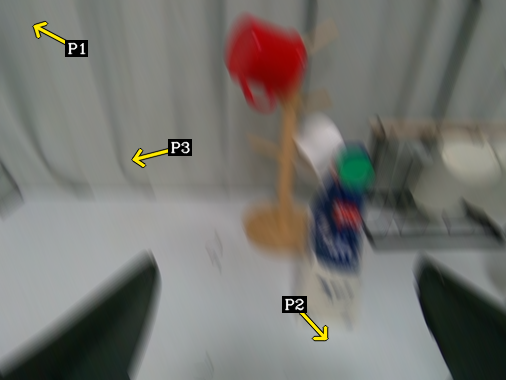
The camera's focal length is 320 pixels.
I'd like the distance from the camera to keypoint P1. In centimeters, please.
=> 42.3
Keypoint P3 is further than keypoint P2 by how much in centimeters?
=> 20.2
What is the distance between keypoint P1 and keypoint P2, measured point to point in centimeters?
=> 54.7
